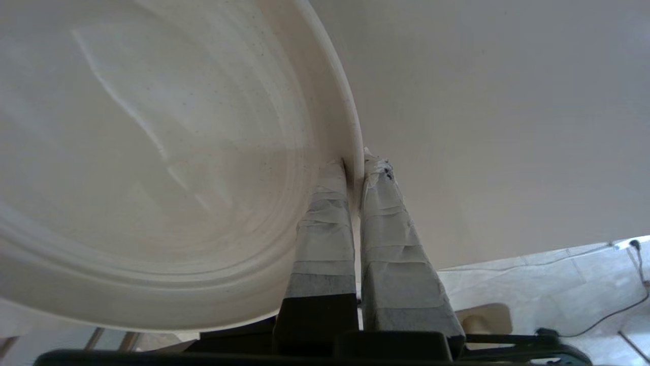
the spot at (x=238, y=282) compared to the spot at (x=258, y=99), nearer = the spot at (x=258, y=99)
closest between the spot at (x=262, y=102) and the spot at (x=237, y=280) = the spot at (x=262, y=102)
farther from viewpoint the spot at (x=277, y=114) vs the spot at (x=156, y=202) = the spot at (x=156, y=202)
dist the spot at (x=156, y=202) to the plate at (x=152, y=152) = 32 millimetres
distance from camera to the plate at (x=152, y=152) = 200 millimetres
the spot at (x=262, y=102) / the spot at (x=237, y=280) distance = 115 millimetres
